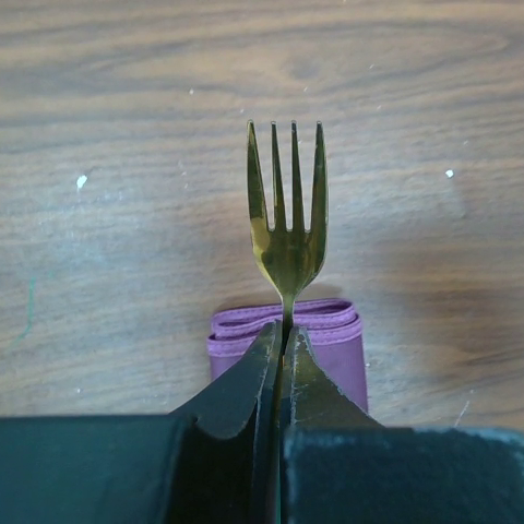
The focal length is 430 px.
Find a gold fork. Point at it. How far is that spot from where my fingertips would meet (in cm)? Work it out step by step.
Where the fingertips would meet: pixel (285, 335), depth ~ 14.8 cm
Gold fork: pixel (288, 255), depth ~ 13.9 cm
Forward = object depth - fingertip depth = 13.9 - 14.8 = -0.9 cm
Right of the fingertips ~ 0.1 cm
Down from the fingertips ~ -2.8 cm
Straight-line distance = sqrt(forward**2 + right**2 + down**2) = sqrt((-0.9)**2 + 0.1**2 + (-2.8)**2) = 2.9 cm
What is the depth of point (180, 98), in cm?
21.0
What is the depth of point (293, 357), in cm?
11.1
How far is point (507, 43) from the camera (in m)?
0.235
